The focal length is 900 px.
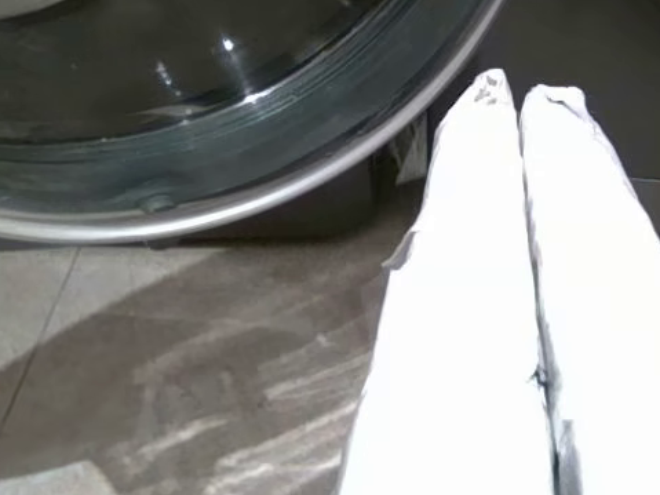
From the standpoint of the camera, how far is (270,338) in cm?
86.9

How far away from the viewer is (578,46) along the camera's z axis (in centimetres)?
66.6

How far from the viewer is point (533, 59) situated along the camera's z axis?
0.684 m

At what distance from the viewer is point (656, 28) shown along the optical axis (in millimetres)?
640

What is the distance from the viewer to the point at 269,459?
79.7 centimetres

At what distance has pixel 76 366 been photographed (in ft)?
2.858

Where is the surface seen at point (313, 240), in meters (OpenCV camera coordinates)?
(-0.014, -0.009, 0.924)

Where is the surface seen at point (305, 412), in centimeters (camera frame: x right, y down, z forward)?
(-1.9, 14.5, 81.9)

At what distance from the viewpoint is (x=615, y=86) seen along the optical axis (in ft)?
2.257

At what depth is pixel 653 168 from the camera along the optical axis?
74.9cm

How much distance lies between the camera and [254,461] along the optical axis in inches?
31.38

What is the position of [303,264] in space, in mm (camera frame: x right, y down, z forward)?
(-23, 15, 916)
